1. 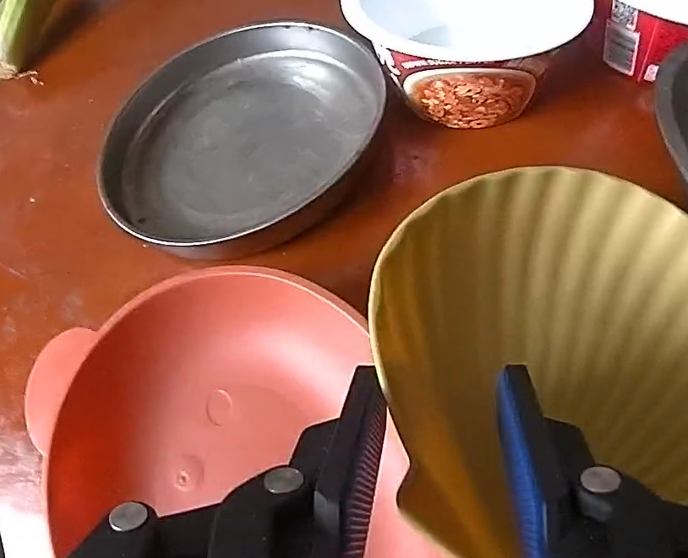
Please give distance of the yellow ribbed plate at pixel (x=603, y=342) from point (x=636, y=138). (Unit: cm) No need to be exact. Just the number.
11

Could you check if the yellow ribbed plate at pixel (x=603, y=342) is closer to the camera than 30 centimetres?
Yes.

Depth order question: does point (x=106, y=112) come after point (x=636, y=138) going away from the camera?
Yes.

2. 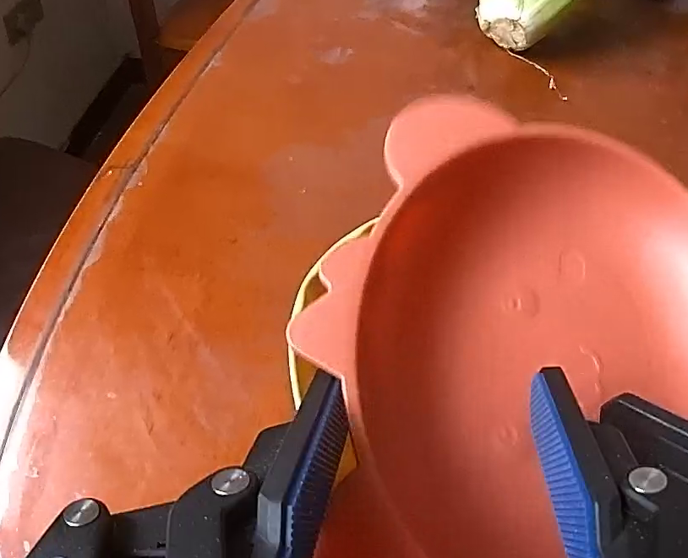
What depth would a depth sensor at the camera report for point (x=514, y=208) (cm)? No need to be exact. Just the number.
16

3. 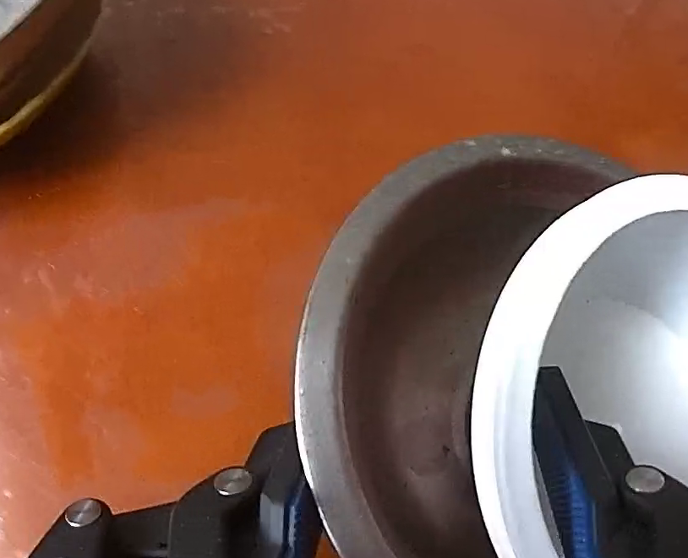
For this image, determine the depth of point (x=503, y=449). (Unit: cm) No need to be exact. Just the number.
8

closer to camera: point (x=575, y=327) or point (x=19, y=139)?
point (x=575, y=327)

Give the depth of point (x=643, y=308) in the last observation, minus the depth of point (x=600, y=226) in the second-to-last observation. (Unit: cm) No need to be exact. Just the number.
-3

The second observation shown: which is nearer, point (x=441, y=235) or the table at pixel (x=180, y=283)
point (x=441, y=235)

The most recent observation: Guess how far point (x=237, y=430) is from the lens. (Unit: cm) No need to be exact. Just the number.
13

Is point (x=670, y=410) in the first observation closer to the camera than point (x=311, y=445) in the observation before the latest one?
No.

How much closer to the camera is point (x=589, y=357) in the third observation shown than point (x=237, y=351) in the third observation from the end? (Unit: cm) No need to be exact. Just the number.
5

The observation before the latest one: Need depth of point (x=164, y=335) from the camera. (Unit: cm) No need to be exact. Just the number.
17

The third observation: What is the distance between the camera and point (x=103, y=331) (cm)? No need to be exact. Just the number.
14

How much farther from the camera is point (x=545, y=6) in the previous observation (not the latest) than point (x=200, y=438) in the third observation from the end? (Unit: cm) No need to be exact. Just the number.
9

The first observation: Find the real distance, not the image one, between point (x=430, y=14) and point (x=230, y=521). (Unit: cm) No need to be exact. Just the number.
25

